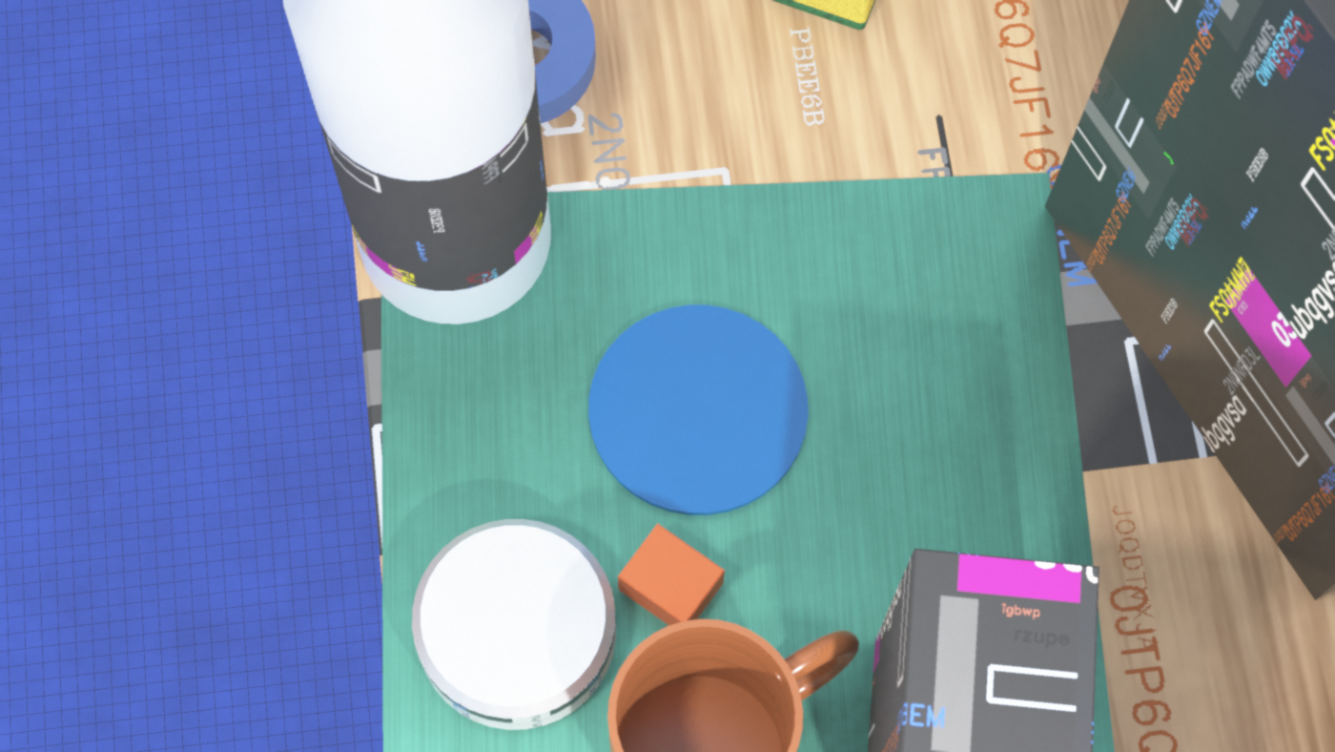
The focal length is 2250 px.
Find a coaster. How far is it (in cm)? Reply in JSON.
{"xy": [698, 409], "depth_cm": 100.0}
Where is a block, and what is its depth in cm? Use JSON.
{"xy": [670, 577], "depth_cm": 95.4}
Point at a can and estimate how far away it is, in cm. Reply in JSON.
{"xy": [514, 623], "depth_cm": 93.5}
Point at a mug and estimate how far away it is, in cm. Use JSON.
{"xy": [718, 689], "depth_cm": 95.8}
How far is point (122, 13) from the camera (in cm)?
203.7
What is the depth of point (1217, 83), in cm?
82.4
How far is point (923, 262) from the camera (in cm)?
102.9
